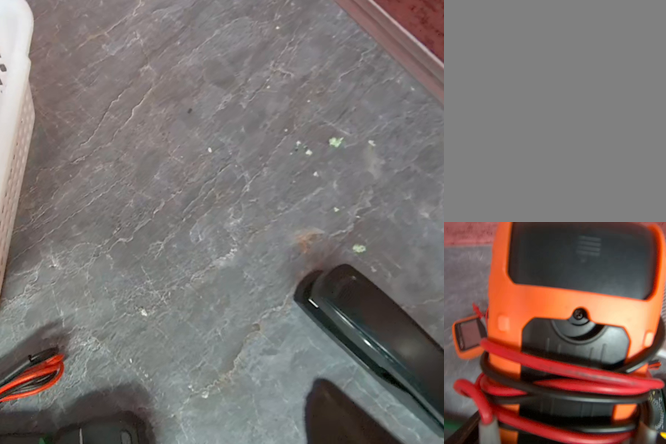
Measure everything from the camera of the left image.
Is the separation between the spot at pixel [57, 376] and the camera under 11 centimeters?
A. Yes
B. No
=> B
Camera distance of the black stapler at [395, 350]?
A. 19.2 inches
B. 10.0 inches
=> B
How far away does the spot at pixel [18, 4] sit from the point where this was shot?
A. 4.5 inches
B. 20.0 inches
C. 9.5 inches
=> C
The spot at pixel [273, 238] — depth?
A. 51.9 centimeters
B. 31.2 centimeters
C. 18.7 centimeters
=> B
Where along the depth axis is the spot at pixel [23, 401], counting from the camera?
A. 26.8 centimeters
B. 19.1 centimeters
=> A
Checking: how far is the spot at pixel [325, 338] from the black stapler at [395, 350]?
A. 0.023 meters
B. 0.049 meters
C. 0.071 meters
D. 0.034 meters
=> B
